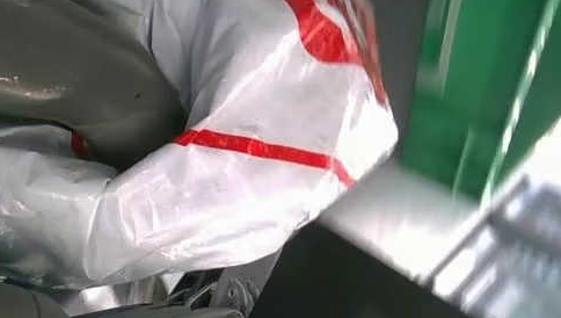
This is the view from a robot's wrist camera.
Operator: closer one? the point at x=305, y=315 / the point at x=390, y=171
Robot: The closer one is the point at x=305, y=315.
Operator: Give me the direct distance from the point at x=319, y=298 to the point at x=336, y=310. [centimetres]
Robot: About 1.4 cm apart.
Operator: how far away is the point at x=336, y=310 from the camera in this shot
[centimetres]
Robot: Looks like 32.5 cm.
